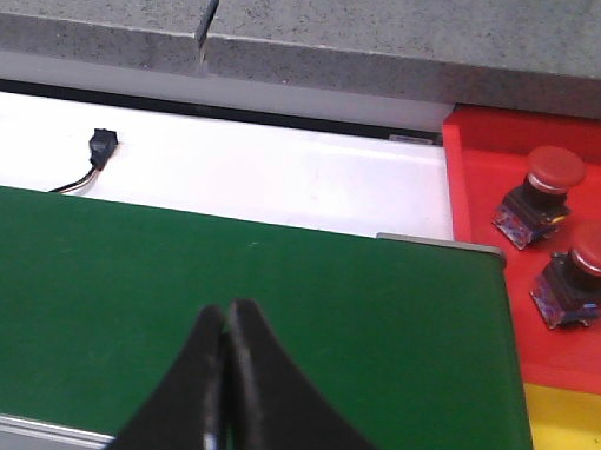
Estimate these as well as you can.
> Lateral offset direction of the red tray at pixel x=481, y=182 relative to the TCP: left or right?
That's right.
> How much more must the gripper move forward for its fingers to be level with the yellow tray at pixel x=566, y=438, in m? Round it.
0.18 meters in the pointing direction.
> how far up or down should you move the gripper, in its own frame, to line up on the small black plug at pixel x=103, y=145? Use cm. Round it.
It's 7 centimeters down.
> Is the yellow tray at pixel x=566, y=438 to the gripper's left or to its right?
Right, no doubt.
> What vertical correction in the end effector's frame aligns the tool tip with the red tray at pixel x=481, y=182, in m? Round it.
It's 0.10 meters down in the gripper's frame.
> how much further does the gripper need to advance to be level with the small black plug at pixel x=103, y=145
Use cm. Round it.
Estimated 40 centimeters.
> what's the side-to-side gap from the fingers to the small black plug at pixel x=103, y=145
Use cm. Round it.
From here, 11 centimeters to the left.
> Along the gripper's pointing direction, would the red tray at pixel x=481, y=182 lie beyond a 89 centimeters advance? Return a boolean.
false
